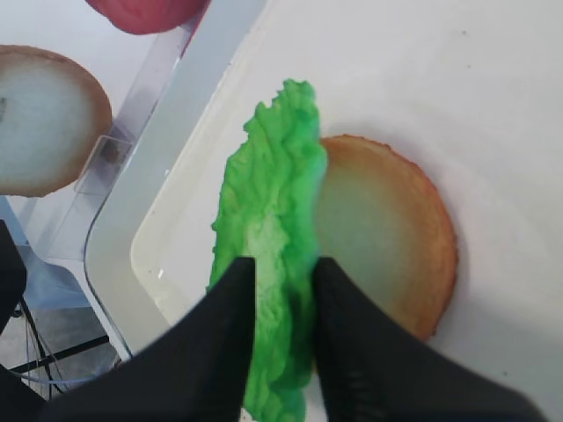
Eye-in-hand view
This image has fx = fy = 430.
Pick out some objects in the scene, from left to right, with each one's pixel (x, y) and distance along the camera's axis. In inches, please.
round bread slice: [54, 112]; 10.1 in
round bread slice: [379, 215]; 6.4 in

